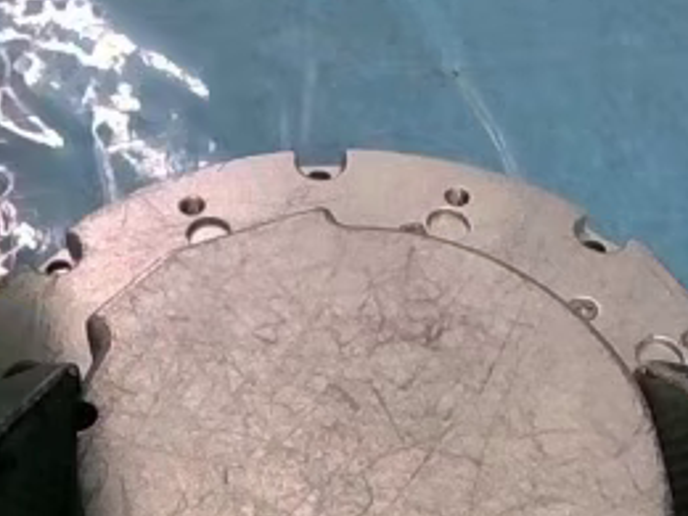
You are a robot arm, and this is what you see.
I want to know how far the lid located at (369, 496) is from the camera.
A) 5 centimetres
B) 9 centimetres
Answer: B)
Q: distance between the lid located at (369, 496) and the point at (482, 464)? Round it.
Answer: 1 centimetre.
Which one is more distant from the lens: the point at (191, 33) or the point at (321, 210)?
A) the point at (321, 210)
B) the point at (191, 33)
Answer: B)
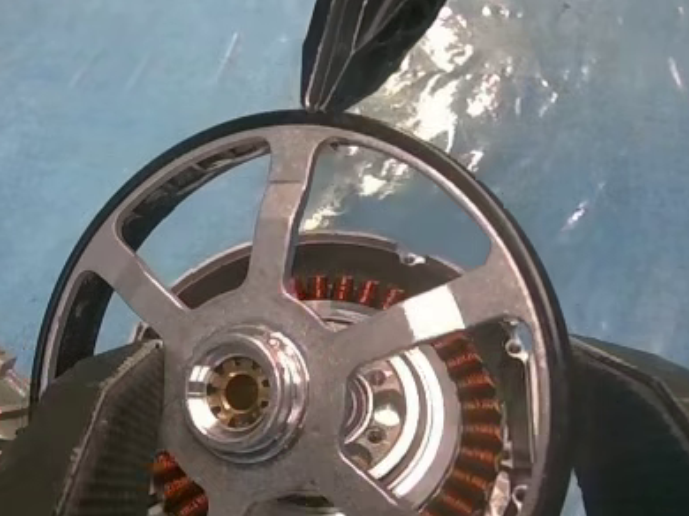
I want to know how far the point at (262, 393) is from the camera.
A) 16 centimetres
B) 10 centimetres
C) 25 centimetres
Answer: B)
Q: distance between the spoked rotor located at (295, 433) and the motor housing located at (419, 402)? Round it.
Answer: 5 centimetres.
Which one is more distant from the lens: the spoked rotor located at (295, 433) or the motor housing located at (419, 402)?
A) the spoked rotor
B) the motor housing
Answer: B)
